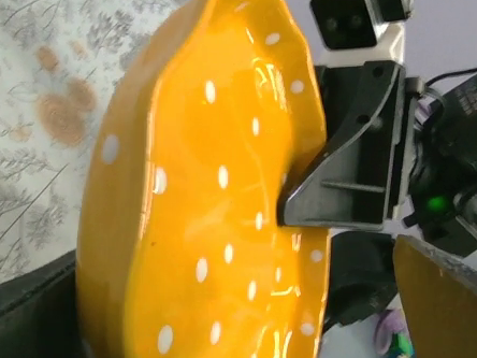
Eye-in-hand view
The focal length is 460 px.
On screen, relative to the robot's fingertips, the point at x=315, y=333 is lower.
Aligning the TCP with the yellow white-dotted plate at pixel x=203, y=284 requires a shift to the left.
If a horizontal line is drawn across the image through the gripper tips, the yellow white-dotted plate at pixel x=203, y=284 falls below it.
